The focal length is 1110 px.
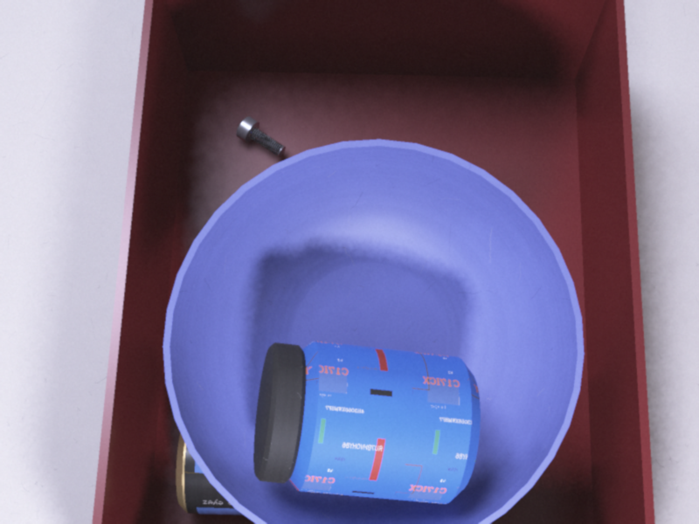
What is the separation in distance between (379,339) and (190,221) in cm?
17.9

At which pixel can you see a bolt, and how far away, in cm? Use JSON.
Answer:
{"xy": [259, 136], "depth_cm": 69.4}

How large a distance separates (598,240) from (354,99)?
0.607 ft

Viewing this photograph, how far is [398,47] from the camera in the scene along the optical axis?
68.5 cm

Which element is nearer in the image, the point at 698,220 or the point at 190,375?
the point at 190,375

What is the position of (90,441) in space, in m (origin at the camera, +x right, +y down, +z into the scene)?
(-0.151, 0.105, 0.646)

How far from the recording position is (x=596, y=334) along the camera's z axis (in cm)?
63.1

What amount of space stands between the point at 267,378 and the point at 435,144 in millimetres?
249

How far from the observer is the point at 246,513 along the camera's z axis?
20.22 inches

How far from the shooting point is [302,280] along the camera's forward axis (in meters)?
0.56

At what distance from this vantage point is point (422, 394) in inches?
19.52

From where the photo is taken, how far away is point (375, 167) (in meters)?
0.53

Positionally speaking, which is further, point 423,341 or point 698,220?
point 698,220

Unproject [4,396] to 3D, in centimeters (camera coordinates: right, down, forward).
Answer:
(-20.4, 7.9, 65.5)

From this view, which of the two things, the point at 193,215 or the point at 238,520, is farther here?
the point at 193,215

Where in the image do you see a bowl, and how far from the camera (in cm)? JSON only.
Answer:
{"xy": [380, 285], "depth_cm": 56.3}

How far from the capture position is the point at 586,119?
2.214ft

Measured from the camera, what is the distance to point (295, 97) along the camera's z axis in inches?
28.11

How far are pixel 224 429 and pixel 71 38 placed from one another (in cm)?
32.4
